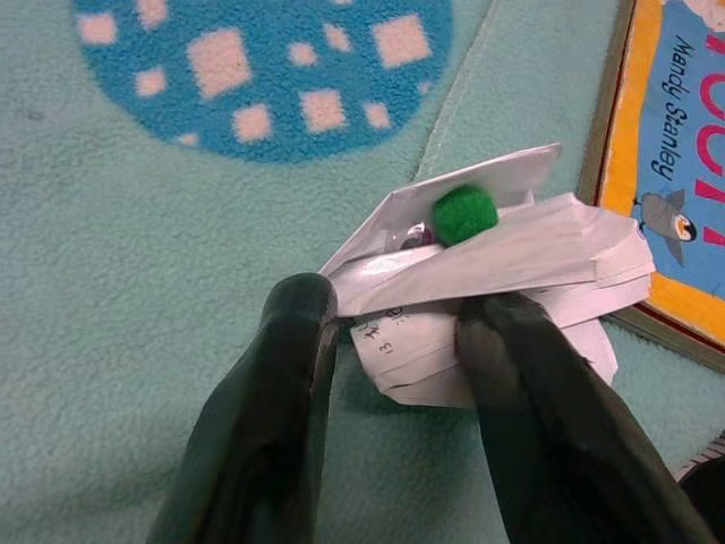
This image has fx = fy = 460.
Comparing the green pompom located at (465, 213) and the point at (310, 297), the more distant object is the green pompom located at (465, 213).
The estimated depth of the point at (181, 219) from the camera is 0.12 m.
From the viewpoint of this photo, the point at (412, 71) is 0.14 m away.
